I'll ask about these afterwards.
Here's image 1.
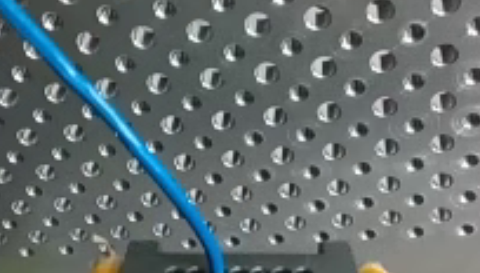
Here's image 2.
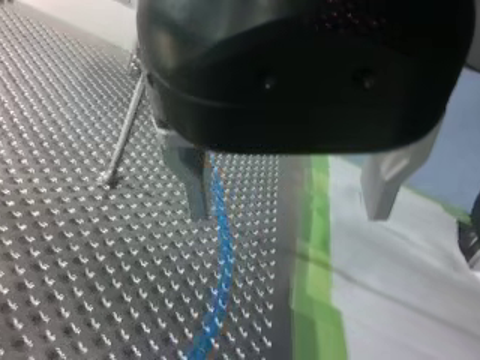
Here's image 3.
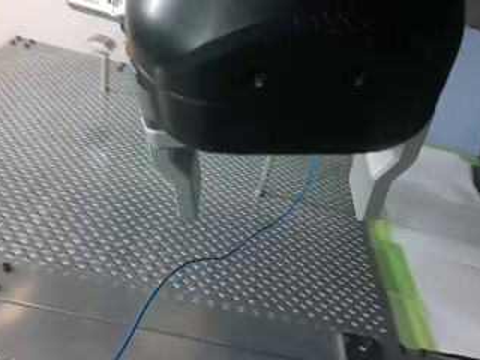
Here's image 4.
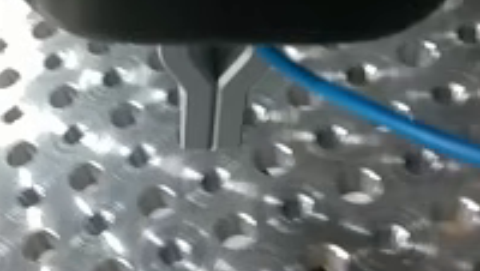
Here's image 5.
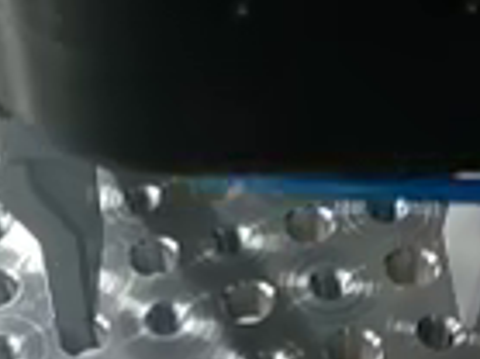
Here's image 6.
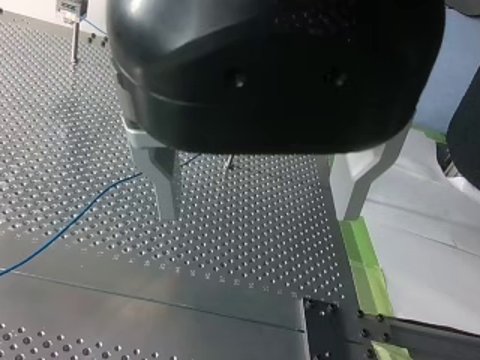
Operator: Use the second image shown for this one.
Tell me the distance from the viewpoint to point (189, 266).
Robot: ~38.0 centimetres
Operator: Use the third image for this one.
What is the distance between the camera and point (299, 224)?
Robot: ~74.7 centimetres
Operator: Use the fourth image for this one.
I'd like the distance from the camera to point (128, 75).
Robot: ~19.3 centimetres
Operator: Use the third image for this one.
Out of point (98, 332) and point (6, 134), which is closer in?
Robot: Point (98, 332)
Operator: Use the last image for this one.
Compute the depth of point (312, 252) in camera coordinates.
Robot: ~68.5 centimetres
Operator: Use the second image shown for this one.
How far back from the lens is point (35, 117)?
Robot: ~47.8 centimetres
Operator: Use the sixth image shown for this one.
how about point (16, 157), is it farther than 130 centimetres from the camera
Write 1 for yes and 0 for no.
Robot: 0
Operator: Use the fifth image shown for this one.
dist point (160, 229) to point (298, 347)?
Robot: ~3.6 centimetres
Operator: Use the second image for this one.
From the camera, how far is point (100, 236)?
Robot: ~36.4 centimetres
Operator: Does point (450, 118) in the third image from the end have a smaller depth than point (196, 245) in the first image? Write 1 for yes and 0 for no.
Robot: 1
